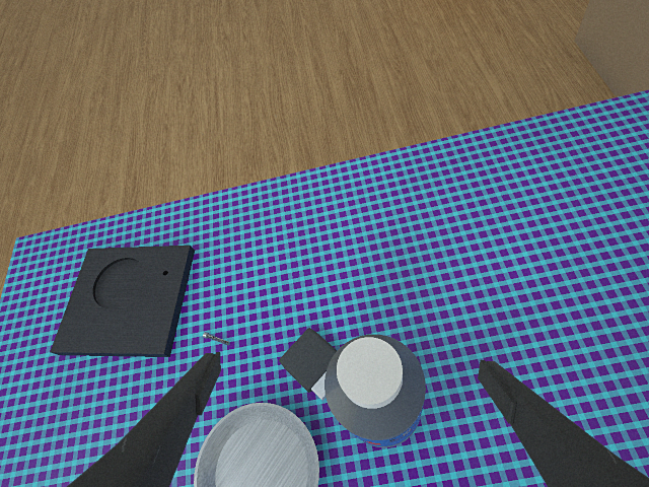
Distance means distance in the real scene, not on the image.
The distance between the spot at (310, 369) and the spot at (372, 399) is 5 inches.
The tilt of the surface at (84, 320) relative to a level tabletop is 0 degrees.
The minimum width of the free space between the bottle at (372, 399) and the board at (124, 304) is 5 inches.
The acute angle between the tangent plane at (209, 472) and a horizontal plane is 51 degrees.
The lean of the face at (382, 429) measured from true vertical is 32 degrees.
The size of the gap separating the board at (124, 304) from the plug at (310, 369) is 4 inches.
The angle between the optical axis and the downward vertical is 31 degrees.
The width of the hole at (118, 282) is 2 inches.
